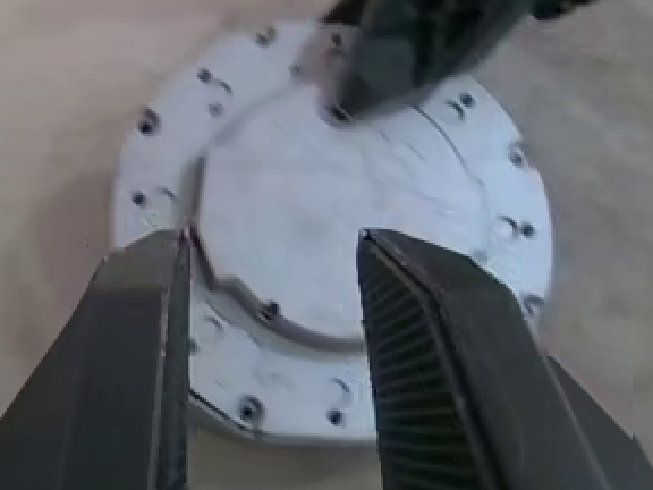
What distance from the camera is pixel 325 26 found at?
0.215m

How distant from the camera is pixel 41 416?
65mm

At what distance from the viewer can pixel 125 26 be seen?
263 mm

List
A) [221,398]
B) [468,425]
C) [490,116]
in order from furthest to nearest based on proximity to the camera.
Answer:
[490,116], [221,398], [468,425]

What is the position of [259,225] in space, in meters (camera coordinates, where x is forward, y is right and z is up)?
(0.183, -0.014, 0.004)

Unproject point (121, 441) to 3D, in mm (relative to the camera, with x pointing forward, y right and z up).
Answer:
(63, -15, -14)

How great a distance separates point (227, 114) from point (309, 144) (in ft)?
0.067

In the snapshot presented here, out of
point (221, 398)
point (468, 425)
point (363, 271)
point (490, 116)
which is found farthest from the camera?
point (490, 116)

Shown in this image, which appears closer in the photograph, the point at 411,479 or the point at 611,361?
the point at 411,479

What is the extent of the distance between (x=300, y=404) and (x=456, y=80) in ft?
0.284

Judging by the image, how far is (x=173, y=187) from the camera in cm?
19.0

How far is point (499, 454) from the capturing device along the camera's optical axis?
6.5cm

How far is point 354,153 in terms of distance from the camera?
198 mm

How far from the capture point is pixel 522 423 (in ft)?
0.221

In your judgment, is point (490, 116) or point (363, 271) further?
point (490, 116)

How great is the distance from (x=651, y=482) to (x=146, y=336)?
1.53 inches

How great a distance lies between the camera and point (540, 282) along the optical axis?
20.2 centimetres

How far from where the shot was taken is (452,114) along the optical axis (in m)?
0.210

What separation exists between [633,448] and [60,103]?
0.204m

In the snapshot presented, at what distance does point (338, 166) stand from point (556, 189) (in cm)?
9.4

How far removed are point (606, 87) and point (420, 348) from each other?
241mm

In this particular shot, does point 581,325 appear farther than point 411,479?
Yes

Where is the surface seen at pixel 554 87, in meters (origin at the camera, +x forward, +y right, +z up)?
(0.292, 0.071, 0.050)
